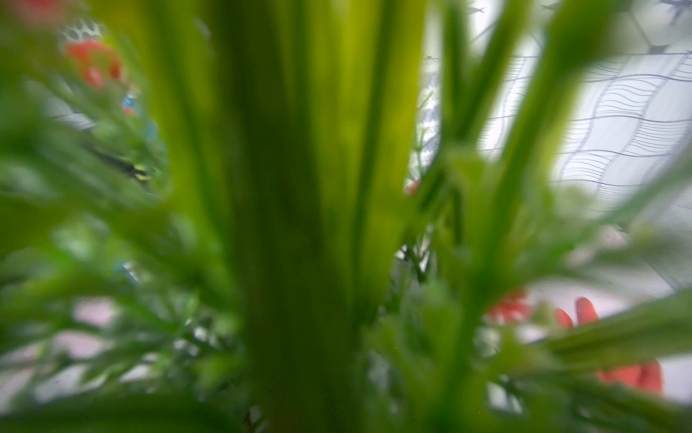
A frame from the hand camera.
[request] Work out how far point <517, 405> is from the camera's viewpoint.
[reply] 2.3 inches.
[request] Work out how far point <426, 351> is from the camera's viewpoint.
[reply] 2.5 inches.
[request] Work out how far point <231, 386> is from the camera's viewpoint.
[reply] 2.8 inches.
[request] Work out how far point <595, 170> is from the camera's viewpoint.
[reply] 17.4 inches.
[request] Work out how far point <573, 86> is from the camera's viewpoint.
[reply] 2.8 inches.
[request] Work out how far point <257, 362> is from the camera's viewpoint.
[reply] 3.4 inches.
